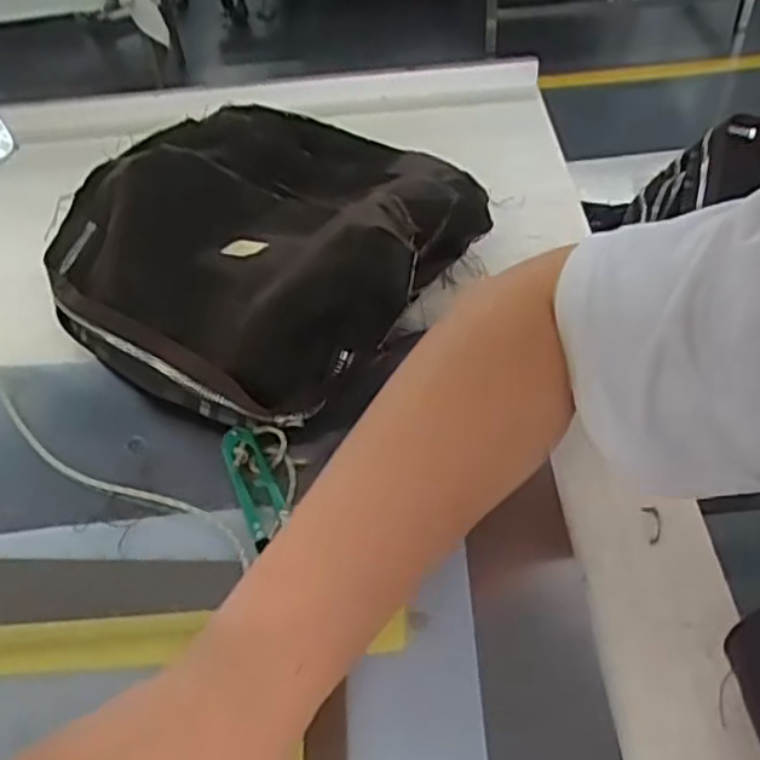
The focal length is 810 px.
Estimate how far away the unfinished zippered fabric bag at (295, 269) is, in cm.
52.4
